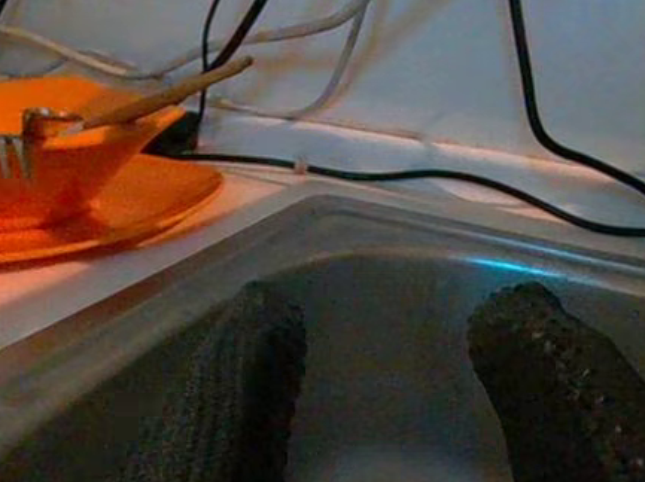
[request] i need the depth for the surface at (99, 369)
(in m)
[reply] 0.210m
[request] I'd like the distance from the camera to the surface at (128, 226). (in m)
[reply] 0.306m
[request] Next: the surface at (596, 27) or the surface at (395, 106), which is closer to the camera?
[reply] The surface at (596, 27)
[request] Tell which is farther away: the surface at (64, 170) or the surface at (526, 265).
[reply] The surface at (526, 265)
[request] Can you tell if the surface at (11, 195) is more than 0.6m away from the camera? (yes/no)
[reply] No
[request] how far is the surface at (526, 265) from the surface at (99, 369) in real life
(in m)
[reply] 0.228m
